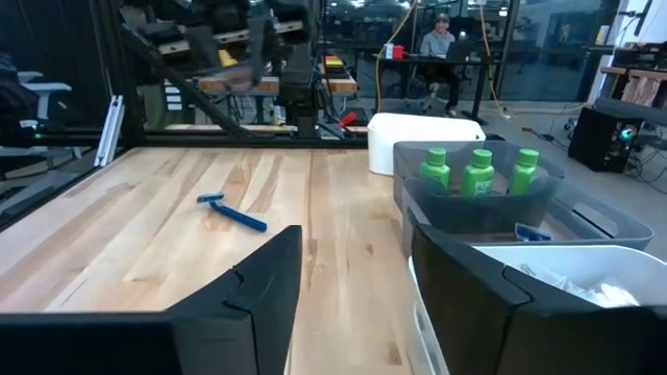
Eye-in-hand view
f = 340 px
Side offset from my fingertips to the green Pert bottle near x=434, y=170?
11.3 cm right
how much further forward from the gripper tips to the green Pert bottle near x=434, y=170
30.0 cm
